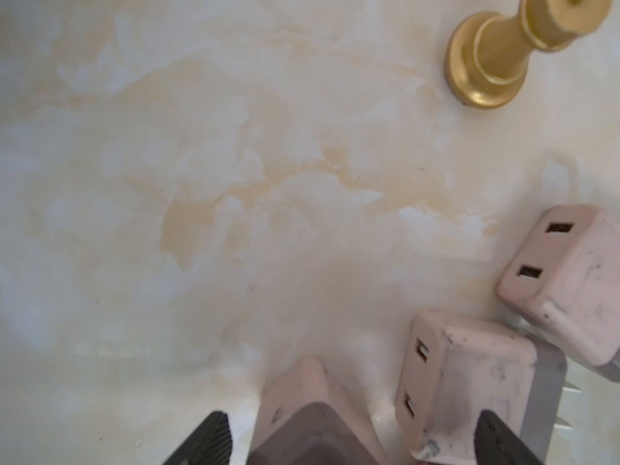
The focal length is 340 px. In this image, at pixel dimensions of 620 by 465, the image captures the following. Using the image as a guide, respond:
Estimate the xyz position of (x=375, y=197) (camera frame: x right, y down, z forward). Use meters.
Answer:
(0.023, -0.011, 0.116)

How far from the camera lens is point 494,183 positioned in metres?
0.118

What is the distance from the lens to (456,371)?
0.308 ft

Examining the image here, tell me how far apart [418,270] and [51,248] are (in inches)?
4.60

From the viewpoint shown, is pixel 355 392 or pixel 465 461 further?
pixel 355 392

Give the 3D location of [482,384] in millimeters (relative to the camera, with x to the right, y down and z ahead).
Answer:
(52, 43, 94)

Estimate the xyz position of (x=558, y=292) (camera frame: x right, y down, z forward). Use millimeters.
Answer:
(77, 17, 95)

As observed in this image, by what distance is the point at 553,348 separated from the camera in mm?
97

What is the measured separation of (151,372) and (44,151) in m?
0.070

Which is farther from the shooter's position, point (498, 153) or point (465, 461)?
point (498, 153)

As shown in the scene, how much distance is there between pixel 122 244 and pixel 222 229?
0.030 metres

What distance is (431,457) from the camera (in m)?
0.095

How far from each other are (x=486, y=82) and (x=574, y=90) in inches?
1.83

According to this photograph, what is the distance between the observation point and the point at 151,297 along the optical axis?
0.377 feet

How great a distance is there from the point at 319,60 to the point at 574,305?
11.0 centimetres

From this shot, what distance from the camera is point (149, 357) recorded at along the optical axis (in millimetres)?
116

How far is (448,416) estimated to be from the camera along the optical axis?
94mm

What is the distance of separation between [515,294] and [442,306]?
2.5 cm

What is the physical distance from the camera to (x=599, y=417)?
4.91 inches

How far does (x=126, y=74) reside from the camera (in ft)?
0.366

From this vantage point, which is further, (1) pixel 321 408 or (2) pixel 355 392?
(2) pixel 355 392
